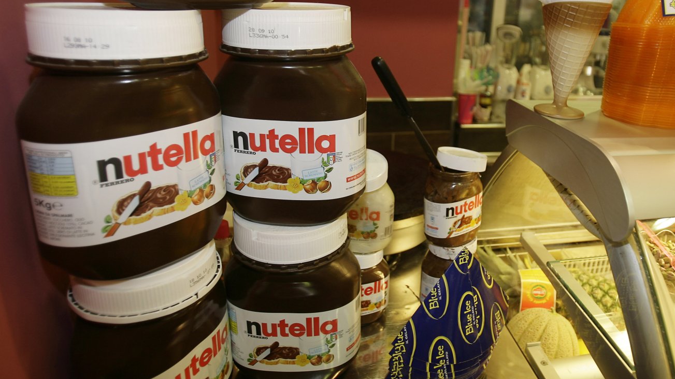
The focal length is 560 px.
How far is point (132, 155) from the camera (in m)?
0.52
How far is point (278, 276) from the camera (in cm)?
68.3
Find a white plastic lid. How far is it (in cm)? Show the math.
Position in the image: (110, 31)
Edge pixels: (26, 28), (203, 34)
Size in the image = sqrt((203 - 26)^2 + (34 - 28)^2) = 177 px
Real size: about 15.5 cm
Depth = focal length * real size / size in the image = 560 * 15.5 / 177 = 49.0 cm
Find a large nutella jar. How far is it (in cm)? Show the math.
Position in the image: (119, 139)
Edge pixels: (107, 5), (132, 273)
Size in the image = sqrt((132 - 107)^2 + (273 - 5)^2) = 269 px
Real size: about 24.5 cm
Depth = focal length * real size / size in the image = 560 * 24.5 / 269 = 51.0 cm
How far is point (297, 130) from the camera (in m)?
0.63
